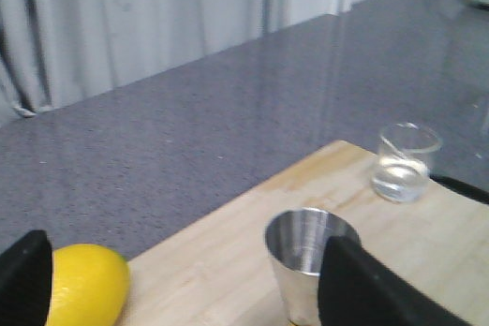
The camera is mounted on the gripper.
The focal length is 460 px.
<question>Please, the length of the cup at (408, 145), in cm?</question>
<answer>7.4 centimeters.</answer>
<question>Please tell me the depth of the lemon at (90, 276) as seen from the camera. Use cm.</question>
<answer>29.2 centimeters.</answer>
